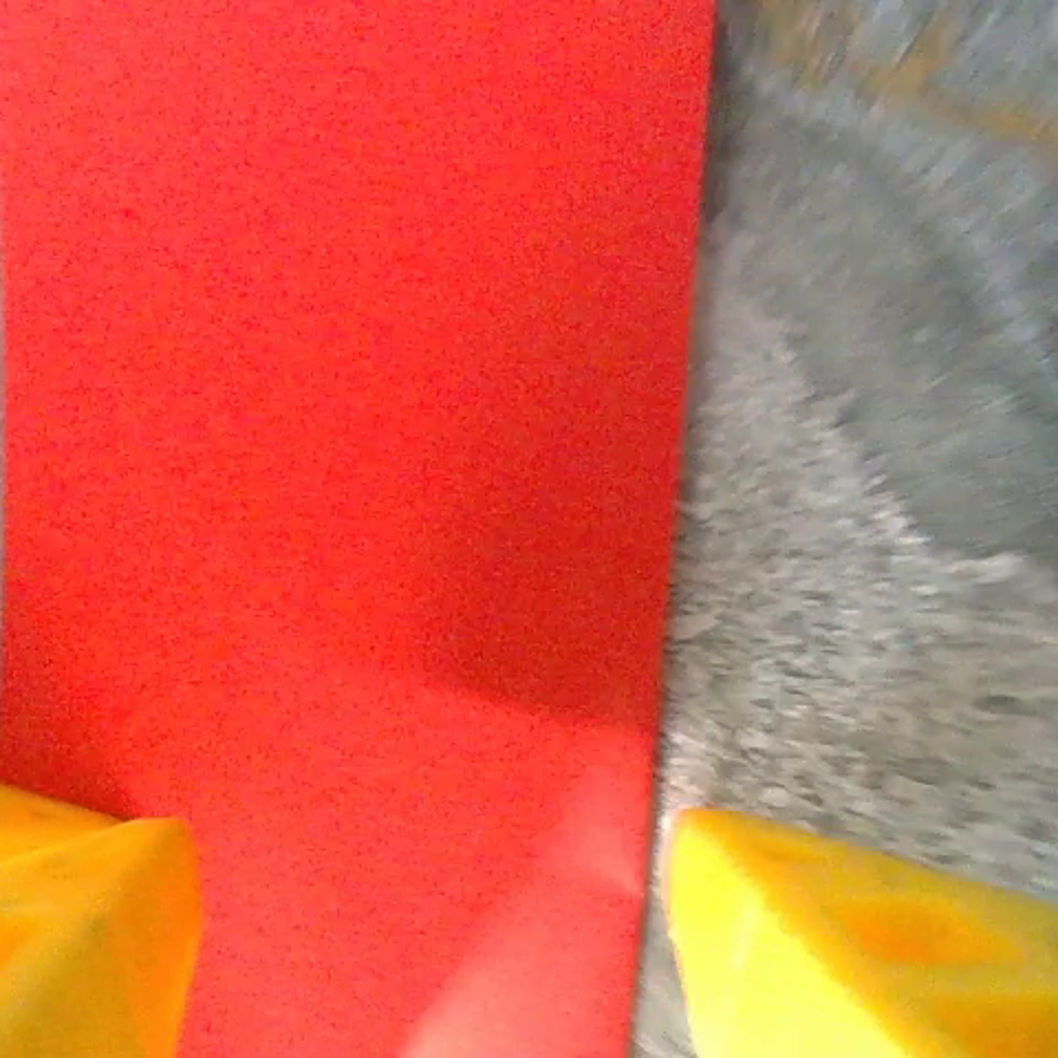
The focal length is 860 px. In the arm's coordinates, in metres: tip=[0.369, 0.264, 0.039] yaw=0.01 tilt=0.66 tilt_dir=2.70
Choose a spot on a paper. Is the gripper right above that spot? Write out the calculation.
Paper: pixel (358, 397)
Where the gripper would land: (521, 786)
Gap right in the picture ≈ -0.022 m
Gap up in the picture ≈ 0.049 m
Picture right, in the arm's axes = (cos(yaw), sin(yaw)) = (cos(0.01), sin(0.01)) = (1.000, 0.010)
Picture up, in the arm's axes = (-sin(yaw), cos(yaw)) = (-0.010, 1.000)
Move = gap right × picture right + gap up × picture up = -0.022 × (1.000, 0.010) + 0.049 × (-0.010, 1.000) = (-0.022, 0.049) m
Goal = tip + move = (0.369, 0.264) + (-0.022, 0.049) = (0.347, 0.313) m
Distance to move = √((-0.022)² + 0.049²) = 0.054 m
Lined up (within 0.02 m)? 0.054 ≥ 0.02, so no
